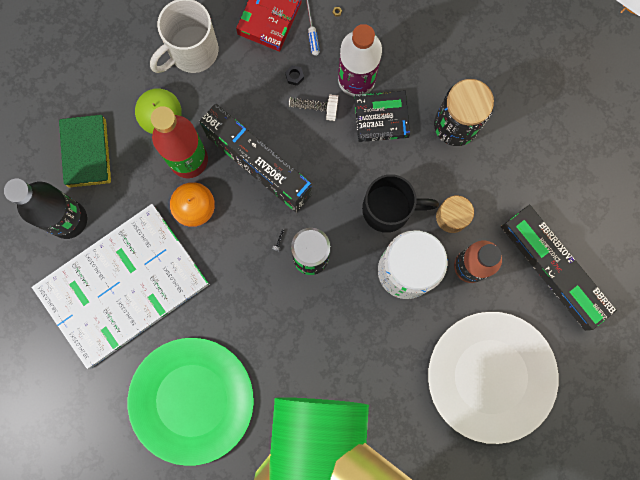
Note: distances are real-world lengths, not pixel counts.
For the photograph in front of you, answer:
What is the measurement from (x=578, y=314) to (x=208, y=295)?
54.4 centimetres

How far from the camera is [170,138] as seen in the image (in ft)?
3.766

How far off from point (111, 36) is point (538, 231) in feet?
2.347

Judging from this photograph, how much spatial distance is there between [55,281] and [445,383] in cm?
59.1

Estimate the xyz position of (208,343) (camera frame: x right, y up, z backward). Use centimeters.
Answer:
(-16.3, -15.2, -128.3)

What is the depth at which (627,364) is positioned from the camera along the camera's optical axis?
1299mm

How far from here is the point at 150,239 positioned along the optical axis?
1.296 metres

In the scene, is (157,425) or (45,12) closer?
(157,425)

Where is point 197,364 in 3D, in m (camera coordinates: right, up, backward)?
(-0.180, -0.183, -1.289)

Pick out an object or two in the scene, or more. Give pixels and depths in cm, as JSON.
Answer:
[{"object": "bottle", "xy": [478, 261], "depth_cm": 119.1}]

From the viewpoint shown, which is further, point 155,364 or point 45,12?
point 45,12

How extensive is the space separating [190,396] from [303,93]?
48.8cm

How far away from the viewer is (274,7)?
1.338 meters

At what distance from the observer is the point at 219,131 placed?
1242mm

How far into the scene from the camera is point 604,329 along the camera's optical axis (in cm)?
130.6

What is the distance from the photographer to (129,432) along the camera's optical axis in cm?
128.0

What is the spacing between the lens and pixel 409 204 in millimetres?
1311

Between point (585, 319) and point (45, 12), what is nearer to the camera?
point (585, 319)
